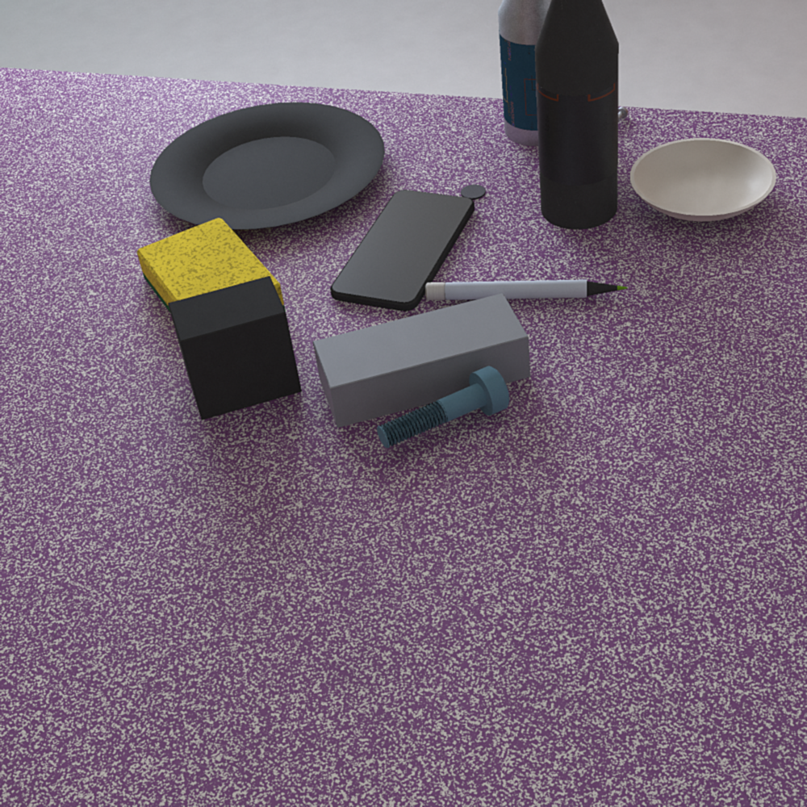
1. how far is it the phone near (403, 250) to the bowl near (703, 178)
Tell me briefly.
Straight line: 9.8 inches.
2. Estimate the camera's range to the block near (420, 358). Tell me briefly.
Estimated at 34.0 inches.
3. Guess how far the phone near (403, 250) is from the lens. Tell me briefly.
Roughly 39.6 inches.
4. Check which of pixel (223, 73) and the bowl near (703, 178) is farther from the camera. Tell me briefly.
My answer is pixel (223, 73).
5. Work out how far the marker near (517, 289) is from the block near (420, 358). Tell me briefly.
4.9 inches
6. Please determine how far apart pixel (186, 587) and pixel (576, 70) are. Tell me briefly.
Somewhere around 17.7 inches.
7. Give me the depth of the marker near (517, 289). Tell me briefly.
37.4 inches, roughly.
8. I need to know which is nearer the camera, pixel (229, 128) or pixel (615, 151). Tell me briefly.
Looks like pixel (615, 151).
